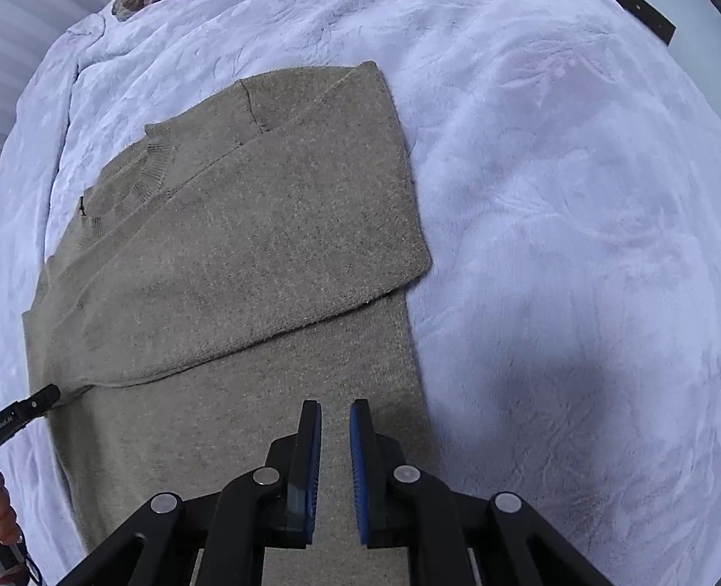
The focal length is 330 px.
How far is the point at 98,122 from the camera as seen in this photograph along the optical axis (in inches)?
11.90

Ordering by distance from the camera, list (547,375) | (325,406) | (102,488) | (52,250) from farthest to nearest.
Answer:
(52,250) > (102,488) > (325,406) > (547,375)

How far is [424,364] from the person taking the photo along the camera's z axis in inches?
6.08

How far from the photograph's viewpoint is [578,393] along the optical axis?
4.95 inches

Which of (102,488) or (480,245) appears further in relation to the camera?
(102,488)

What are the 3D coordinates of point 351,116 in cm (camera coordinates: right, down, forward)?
(-0.4, -10.8, 18.6)

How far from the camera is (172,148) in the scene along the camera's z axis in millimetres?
226

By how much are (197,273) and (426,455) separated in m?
0.177

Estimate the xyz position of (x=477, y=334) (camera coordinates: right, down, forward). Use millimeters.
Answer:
(55, 18, 149)

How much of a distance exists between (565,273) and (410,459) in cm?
11.4

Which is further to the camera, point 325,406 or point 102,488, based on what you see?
point 102,488

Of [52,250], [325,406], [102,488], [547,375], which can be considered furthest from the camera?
[52,250]

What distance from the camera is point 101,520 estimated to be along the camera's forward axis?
198mm

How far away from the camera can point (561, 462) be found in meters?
0.122

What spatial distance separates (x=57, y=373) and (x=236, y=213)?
277mm

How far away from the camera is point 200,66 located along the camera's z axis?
0.229 metres

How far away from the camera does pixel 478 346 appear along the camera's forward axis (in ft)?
0.484

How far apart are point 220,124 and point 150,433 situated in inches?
9.30

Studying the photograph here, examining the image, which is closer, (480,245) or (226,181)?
(480,245)

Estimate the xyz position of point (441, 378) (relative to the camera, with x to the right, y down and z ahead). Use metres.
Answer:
(0.039, 0.040, 0.151)

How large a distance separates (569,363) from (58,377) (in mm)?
429

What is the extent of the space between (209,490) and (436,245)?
0.658 feet

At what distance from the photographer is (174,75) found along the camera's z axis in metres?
0.237
